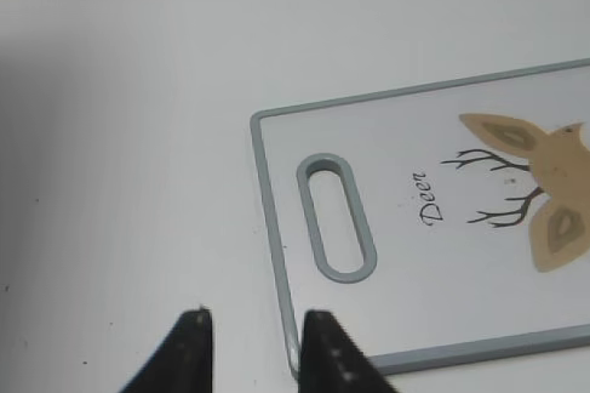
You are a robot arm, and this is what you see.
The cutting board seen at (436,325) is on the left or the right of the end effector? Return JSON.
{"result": "right"}

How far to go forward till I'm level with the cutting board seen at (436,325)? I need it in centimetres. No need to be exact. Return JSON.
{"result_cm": 20}

